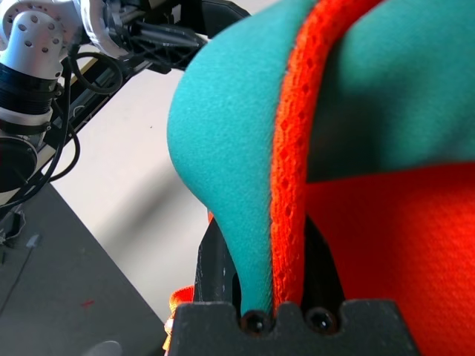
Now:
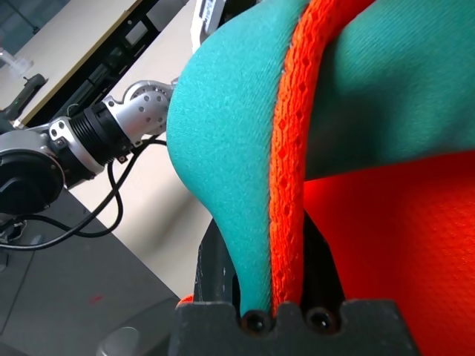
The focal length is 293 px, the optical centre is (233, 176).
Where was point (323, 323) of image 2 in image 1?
on the gripper
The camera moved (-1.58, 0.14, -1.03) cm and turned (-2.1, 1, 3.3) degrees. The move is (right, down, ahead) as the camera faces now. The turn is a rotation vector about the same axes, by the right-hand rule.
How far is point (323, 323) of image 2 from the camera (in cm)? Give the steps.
Match in image 1: it moves with the camera, so can't triangulate
Estimated depth ≈ 6.4 cm
